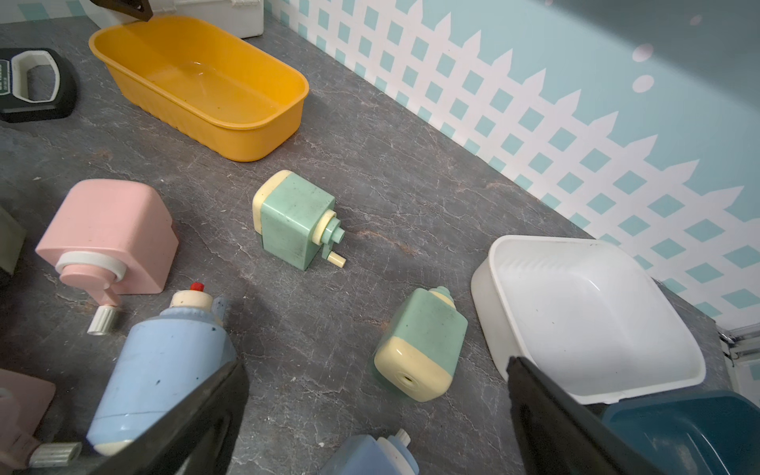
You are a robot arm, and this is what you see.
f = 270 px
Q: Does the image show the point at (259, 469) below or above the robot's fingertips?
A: In the image, the point at (259, 469) is below the robot's fingertips.
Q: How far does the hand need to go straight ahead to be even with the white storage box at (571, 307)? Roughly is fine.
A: It's 22 centimeters.
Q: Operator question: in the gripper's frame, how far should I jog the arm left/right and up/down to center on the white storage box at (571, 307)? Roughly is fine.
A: The alignment correction needed for the white storage box at (571, 307) in the gripper frame is 27 centimeters to the right and 17 centimeters down.
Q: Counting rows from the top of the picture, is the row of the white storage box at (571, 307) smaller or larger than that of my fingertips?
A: The row number is smaller for the white storage box at (571, 307).
